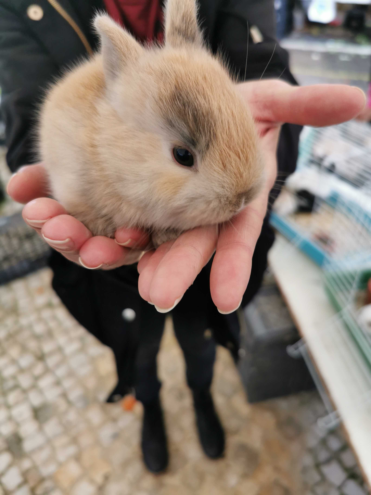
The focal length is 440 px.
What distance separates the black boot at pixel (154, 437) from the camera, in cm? Approximately 161.0 centimeters.
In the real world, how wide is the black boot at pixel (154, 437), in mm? Probably around 87 millimeters.
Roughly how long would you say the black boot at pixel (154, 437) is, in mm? It's 260 millimeters long.
